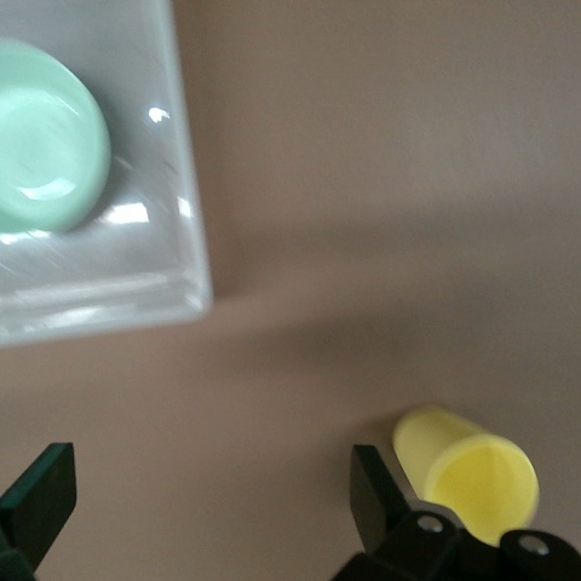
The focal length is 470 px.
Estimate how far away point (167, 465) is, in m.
0.379
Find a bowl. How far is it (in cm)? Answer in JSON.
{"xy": [10, 133], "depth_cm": 33.5}
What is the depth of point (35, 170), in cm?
34.1
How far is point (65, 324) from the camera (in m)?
0.351
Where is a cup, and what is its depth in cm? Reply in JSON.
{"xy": [469, 472], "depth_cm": 35.1}
